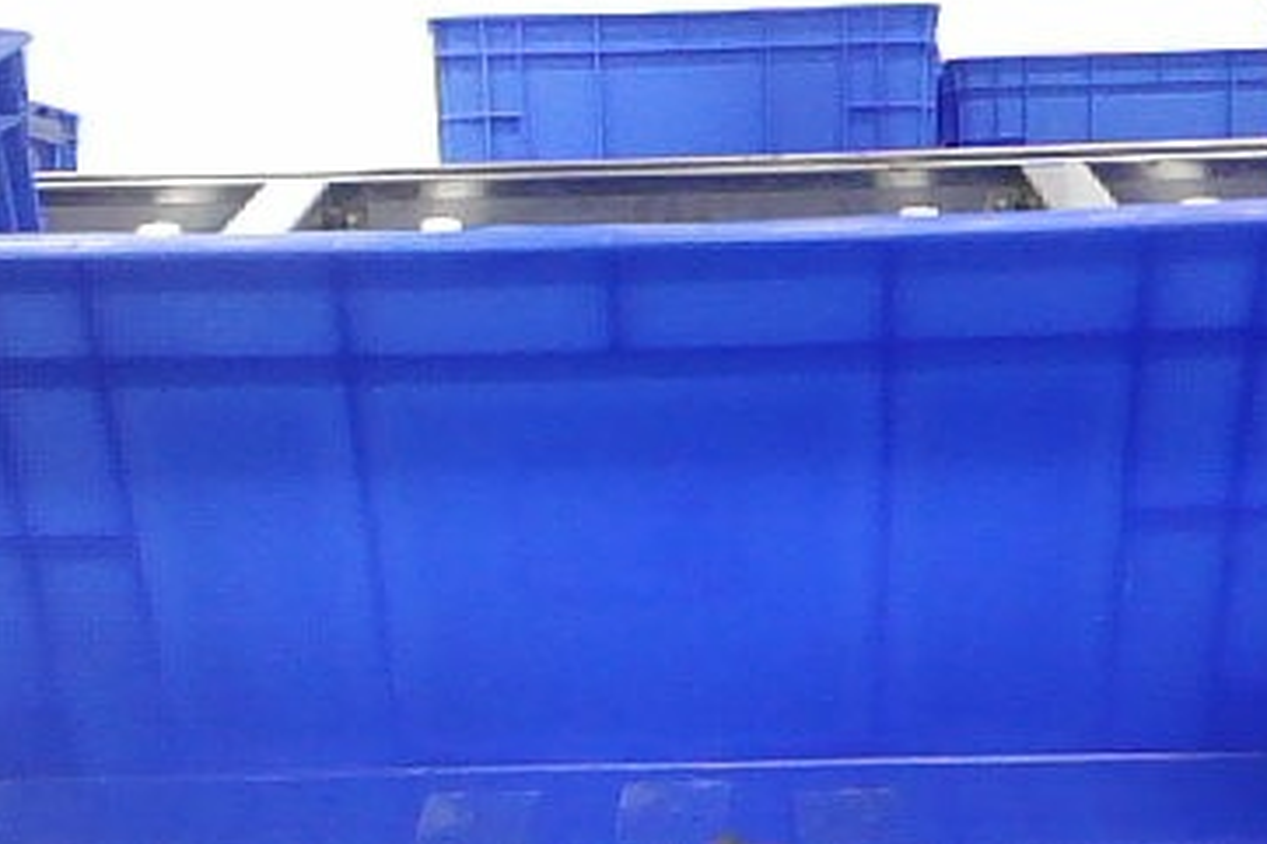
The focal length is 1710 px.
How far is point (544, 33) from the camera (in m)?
1.299
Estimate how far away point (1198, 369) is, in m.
0.430
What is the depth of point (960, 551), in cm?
45.1
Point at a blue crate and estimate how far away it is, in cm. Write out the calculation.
Position in the image: (827, 78)
Edges: (440, 91), (937, 76)
Span in the image = sqrt((937 - 440)**2 + (91 - 76)**2) = 497 px
Actual span ~ 37.8 cm
Depth = focal length * actual span / span in the image = 1710 * 37.8 / 497 = 130.1 cm
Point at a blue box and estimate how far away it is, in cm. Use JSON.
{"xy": [152, 674], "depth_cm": 46.9}
